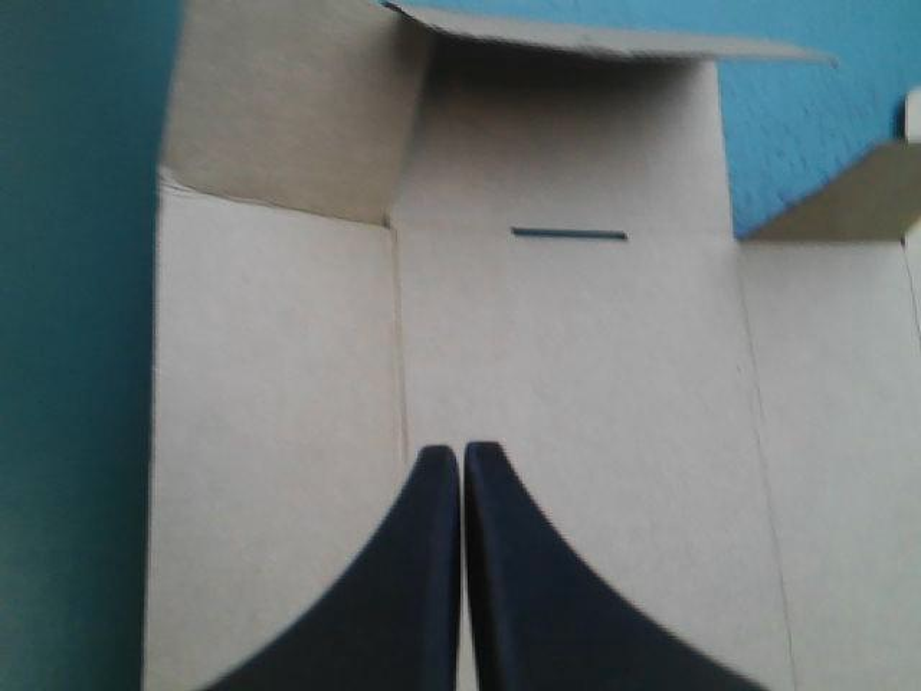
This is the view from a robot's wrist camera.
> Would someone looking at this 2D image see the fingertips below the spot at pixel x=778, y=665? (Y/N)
N
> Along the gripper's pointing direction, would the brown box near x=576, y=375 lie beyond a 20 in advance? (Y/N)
N
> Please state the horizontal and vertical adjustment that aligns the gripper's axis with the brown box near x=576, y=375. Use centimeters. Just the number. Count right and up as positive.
(6.2, -8.7)
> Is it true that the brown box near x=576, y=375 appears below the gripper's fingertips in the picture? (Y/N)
N
